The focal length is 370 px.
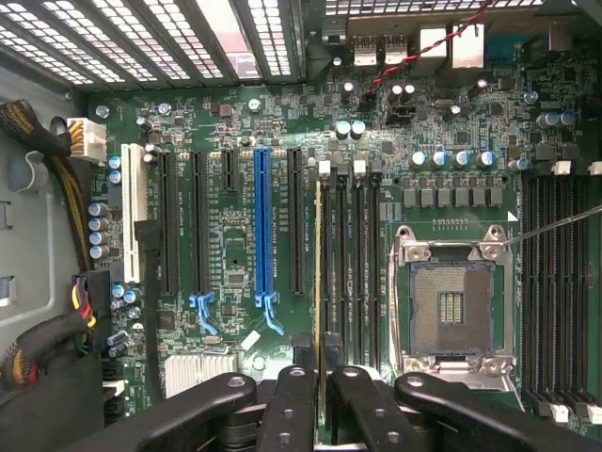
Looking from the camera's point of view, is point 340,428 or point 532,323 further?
point 532,323

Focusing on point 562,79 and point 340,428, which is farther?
point 562,79

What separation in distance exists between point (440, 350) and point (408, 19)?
194mm

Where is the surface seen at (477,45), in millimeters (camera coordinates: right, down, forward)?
(97, -101, 200)

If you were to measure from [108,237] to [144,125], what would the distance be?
0.252ft

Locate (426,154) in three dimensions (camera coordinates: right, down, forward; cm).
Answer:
(7.9, -4.7, 23.1)

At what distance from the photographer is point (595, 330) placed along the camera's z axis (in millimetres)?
226

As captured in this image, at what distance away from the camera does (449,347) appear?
231mm

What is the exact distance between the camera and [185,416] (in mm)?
83

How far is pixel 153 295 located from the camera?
0.23 meters

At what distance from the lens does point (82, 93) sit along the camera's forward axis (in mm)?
241

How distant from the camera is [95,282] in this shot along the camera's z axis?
0.745 feet

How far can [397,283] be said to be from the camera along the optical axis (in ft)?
0.76

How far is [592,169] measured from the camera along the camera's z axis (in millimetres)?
210

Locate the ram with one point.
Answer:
[318,283]

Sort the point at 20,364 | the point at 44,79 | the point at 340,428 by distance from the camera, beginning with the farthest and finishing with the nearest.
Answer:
the point at 44,79, the point at 20,364, the point at 340,428

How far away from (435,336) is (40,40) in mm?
267

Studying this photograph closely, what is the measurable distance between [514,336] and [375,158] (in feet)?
0.46
